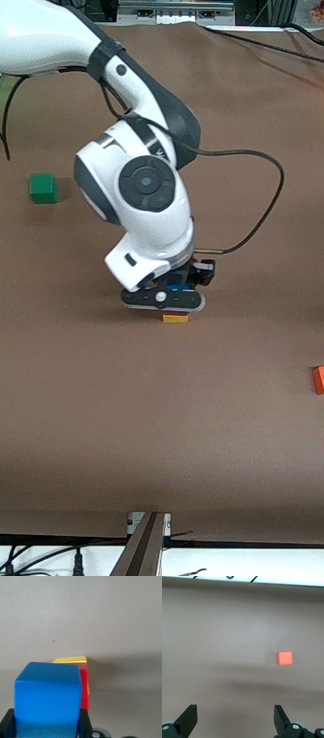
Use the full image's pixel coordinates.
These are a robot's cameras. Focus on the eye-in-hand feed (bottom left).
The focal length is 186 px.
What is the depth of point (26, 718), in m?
0.14
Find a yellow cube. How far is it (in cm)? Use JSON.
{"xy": [71, 660], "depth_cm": 28.0}
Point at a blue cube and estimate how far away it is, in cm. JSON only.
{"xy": [48, 701], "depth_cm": 13.4}
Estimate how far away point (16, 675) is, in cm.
31.3
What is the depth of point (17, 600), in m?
0.30
